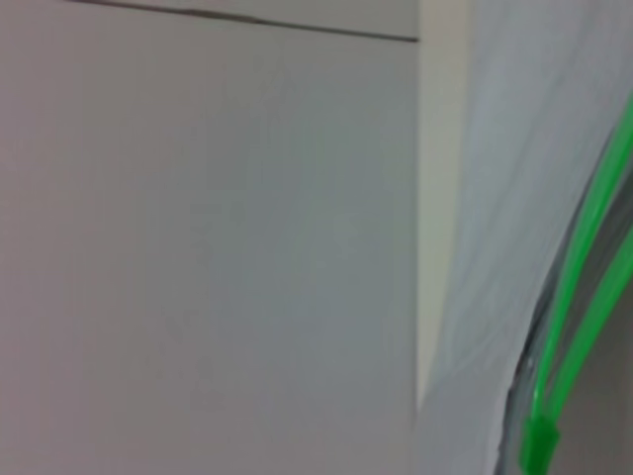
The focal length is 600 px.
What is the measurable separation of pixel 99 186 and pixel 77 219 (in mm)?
23

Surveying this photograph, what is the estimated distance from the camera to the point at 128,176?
1.209 ft

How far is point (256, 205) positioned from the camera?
0.391m

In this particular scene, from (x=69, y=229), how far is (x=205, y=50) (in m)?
0.137

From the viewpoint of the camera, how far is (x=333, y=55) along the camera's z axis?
39.9cm

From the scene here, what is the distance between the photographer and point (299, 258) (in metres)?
0.401

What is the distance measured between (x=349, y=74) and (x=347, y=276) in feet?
0.444

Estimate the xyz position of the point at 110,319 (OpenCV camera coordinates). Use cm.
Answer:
(-12.2, 4.8, 37.0)

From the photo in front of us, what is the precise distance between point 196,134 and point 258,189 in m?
0.052

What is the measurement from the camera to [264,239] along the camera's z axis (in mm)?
394

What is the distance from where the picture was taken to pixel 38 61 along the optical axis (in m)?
0.352

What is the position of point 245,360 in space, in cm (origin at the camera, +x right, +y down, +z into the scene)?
(-4.2, 7.9, 39.4)

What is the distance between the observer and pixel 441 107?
0.401 meters

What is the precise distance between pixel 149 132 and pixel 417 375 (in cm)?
24.2

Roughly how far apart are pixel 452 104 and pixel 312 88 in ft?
0.299

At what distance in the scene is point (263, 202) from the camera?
39.3 centimetres

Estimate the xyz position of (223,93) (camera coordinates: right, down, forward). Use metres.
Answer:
(-0.055, -0.093, 0.382)

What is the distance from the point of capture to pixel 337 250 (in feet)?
1.337
